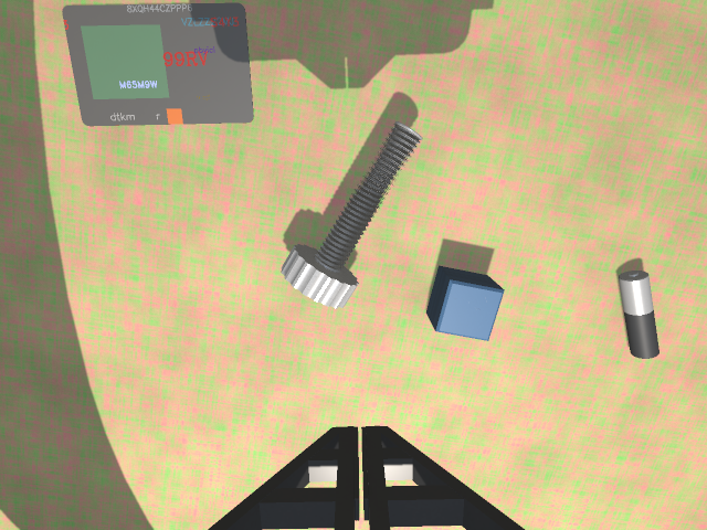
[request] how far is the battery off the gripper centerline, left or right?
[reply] 16 cm right.
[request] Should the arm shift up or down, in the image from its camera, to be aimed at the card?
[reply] Direction: up.
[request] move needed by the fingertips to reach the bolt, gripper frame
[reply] 1 cm left, 1 cm up and 12 cm forward, relative to the hand.
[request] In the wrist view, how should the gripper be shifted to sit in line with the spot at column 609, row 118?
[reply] 13 cm right and 8 cm up, then it's aligned.
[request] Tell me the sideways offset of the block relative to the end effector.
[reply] 5 cm right, more or less.
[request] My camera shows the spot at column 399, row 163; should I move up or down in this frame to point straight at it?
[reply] It has to go up to point at the spot at column 399, row 163.
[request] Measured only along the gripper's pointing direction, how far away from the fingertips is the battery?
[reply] Close to 13 cm.
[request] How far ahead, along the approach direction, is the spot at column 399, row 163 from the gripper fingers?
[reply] It's 12 cm.
